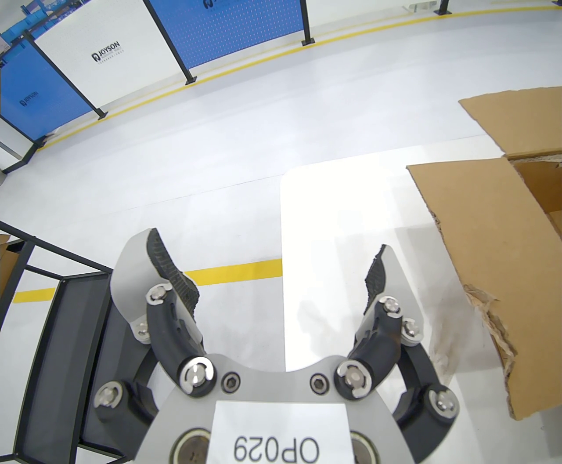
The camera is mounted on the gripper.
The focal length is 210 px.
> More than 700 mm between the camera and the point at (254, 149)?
yes
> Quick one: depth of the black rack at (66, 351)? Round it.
75 cm or so.
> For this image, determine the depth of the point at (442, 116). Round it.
Approximately 128 cm.
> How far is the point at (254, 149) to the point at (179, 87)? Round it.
~167 cm
